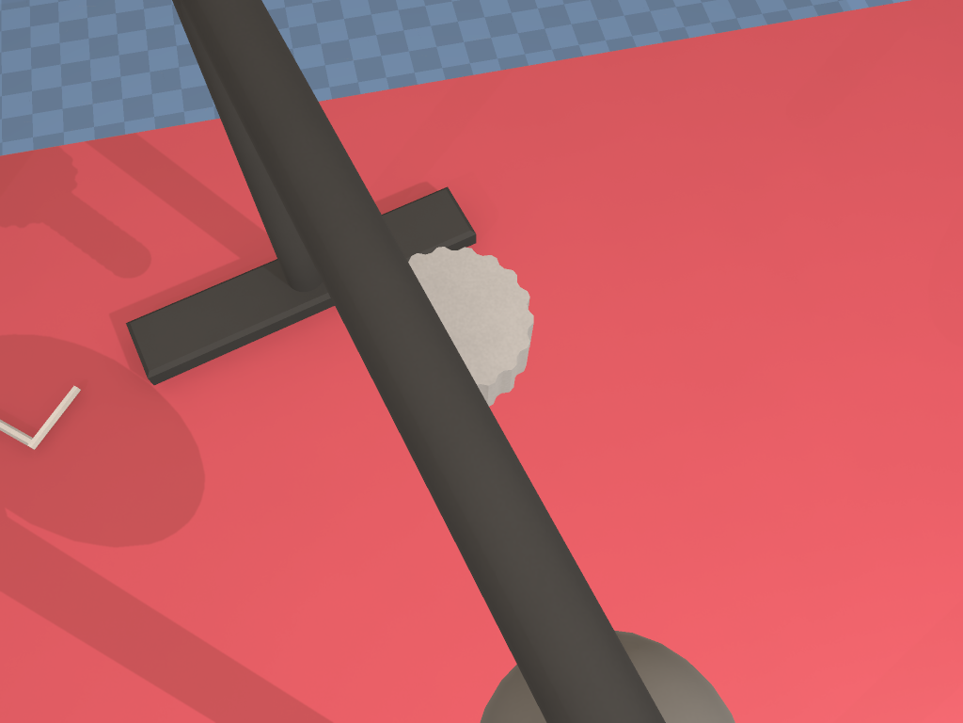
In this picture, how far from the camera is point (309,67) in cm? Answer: 149.0
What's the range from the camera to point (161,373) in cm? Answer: 36.2
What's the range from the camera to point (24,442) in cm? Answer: 35.5
